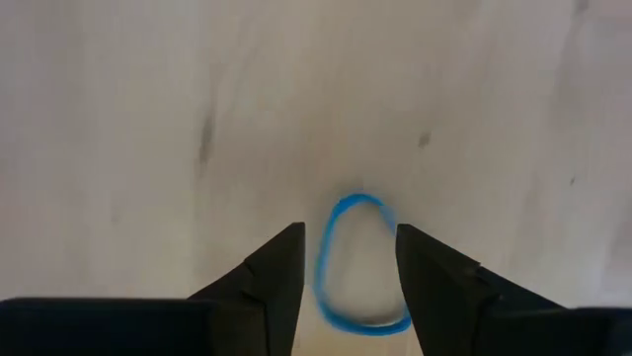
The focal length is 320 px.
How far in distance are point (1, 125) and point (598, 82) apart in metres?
0.24

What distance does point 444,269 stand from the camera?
2.86 inches

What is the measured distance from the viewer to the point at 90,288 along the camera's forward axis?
14.4 centimetres

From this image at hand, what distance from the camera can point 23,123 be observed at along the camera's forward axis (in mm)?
125

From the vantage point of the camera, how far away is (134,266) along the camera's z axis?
0.14 m

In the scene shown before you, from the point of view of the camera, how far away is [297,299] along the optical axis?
89mm

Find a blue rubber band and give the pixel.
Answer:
[357, 266]

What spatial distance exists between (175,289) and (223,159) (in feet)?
0.21

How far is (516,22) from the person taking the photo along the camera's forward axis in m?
0.12

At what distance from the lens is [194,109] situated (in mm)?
127

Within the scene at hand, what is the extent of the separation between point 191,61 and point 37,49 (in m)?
0.06

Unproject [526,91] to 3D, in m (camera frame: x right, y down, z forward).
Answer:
(0.086, -0.037, 0.131)

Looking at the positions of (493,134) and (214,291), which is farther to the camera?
(493,134)

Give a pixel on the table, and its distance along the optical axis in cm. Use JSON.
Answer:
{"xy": [149, 148], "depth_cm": 13.0}

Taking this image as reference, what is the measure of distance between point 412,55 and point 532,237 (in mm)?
101

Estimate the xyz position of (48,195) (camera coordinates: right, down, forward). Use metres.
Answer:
(-0.113, 0.006, 0.133)

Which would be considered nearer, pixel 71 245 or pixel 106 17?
pixel 106 17

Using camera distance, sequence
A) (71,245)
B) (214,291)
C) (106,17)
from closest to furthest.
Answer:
(214,291)
(106,17)
(71,245)

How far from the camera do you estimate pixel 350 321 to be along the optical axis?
154 mm
